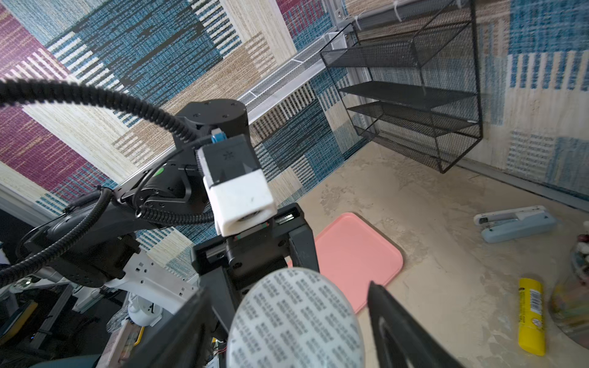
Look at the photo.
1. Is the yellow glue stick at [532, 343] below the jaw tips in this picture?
yes
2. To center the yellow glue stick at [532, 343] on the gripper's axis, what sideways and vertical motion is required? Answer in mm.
344 right; 236 down
